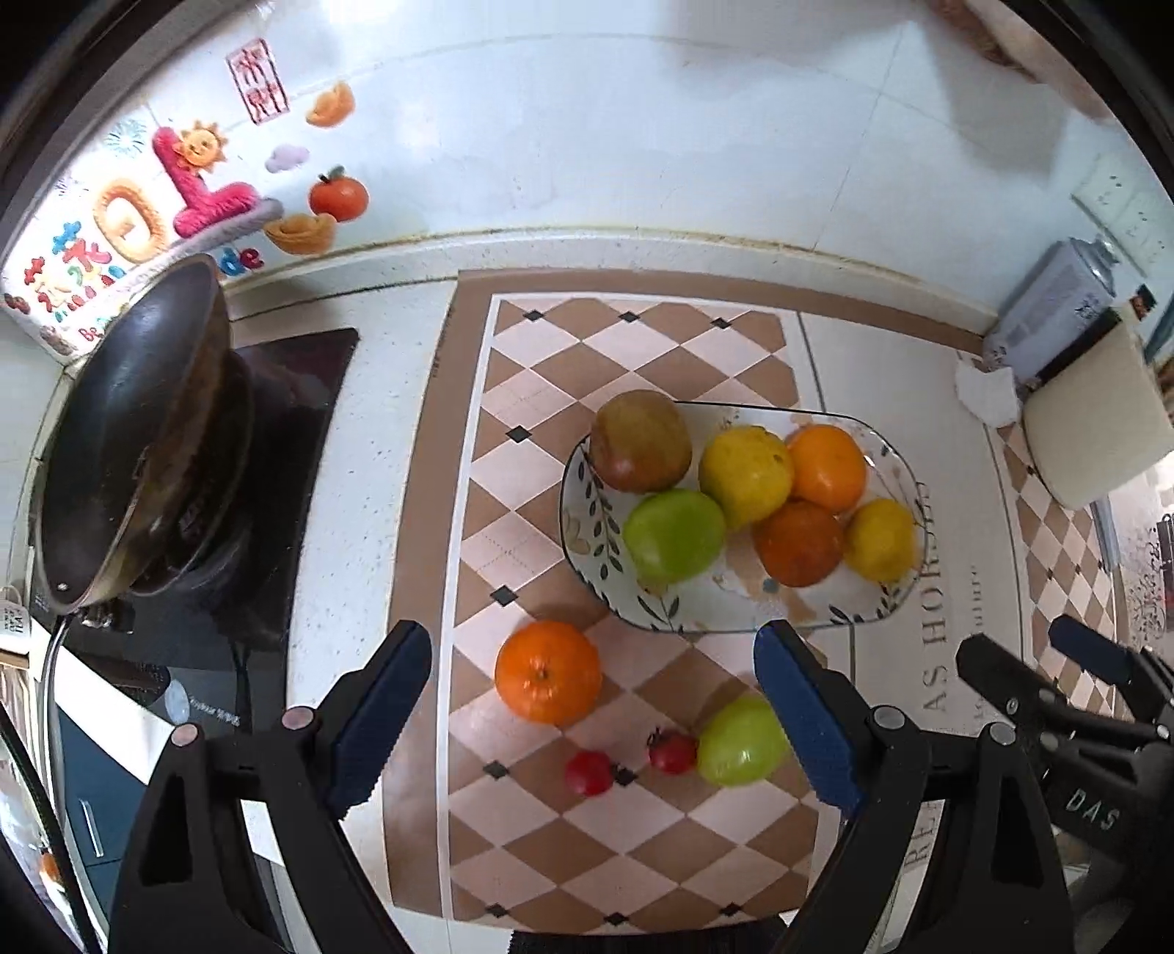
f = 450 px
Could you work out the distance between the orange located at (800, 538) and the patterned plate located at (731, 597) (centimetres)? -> approx. 6.1 centimetres
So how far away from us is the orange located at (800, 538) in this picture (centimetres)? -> approx. 25.0 centimetres
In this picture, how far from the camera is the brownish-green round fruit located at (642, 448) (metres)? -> approx. 0.252 metres
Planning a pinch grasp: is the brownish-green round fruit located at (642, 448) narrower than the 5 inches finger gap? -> yes
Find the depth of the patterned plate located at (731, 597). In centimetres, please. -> approx. 28.0 centimetres
